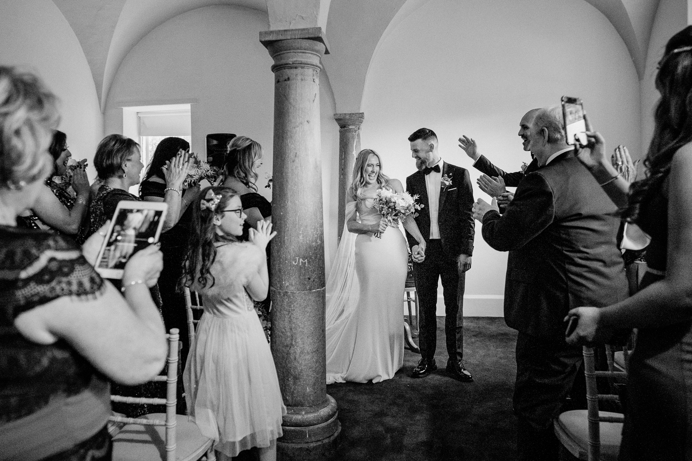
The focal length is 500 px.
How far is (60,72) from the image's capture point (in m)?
6.83

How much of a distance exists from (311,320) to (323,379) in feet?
1.36

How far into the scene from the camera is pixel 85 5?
6707mm

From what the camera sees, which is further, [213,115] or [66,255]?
[213,115]

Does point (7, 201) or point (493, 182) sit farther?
point (493, 182)

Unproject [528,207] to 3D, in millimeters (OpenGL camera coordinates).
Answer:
(861, 108, -2361)

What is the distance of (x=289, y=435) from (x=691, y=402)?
2.38 m

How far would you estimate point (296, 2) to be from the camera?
10.1ft

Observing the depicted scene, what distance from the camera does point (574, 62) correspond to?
691 cm

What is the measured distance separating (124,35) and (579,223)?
749cm

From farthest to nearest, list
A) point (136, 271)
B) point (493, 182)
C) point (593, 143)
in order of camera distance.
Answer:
point (493, 182)
point (593, 143)
point (136, 271)

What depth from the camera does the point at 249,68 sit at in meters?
7.88

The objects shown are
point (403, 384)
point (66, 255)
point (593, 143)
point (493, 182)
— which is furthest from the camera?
point (403, 384)

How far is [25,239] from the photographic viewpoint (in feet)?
3.36

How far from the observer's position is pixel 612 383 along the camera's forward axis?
298cm

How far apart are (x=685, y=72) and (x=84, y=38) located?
785cm

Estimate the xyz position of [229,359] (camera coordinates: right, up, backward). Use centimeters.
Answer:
(-57, -63, -243)

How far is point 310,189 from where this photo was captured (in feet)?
10.3

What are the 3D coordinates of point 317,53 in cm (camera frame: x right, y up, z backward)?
(-18, 112, -317)

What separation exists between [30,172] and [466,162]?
264 inches

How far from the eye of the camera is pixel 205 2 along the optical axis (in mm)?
7773

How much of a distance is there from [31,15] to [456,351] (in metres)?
6.44

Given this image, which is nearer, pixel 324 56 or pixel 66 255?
pixel 66 255
